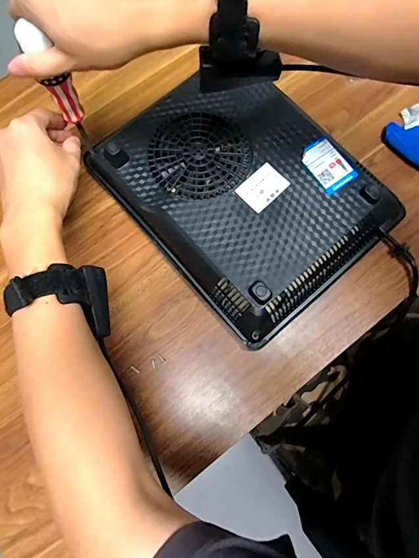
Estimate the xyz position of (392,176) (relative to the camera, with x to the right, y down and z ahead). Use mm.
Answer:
(247, -138, 495)

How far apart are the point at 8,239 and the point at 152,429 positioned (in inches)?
10.28

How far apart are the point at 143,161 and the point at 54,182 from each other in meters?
0.16

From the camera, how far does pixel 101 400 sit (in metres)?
0.27

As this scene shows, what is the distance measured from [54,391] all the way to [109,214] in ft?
0.94

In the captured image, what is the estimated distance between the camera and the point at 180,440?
427 mm

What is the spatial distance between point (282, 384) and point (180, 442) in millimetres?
138

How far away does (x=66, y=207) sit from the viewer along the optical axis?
33.0cm

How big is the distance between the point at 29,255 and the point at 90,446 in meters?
0.15

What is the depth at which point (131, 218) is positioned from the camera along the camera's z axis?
484mm

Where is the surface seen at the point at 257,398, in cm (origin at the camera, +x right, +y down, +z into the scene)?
(5.8, 14.3, 43.9)

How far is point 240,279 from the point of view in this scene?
1.370 ft

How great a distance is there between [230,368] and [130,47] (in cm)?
34.2

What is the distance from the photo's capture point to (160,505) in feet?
0.80

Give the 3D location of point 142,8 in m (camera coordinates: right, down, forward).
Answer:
(-0.047, -0.190, 0.258)

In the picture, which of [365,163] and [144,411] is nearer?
[144,411]

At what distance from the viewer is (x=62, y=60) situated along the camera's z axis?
11.78 inches

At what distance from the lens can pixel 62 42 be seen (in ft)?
0.94

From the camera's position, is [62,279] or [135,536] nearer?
[135,536]

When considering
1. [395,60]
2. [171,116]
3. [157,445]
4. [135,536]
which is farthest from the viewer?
[171,116]

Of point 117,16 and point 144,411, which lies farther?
point 144,411

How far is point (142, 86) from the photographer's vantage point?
0.53 m

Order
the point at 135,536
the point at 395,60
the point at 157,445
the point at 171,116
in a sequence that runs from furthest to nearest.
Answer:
1. the point at 171,116
2. the point at 157,445
3. the point at 395,60
4. the point at 135,536
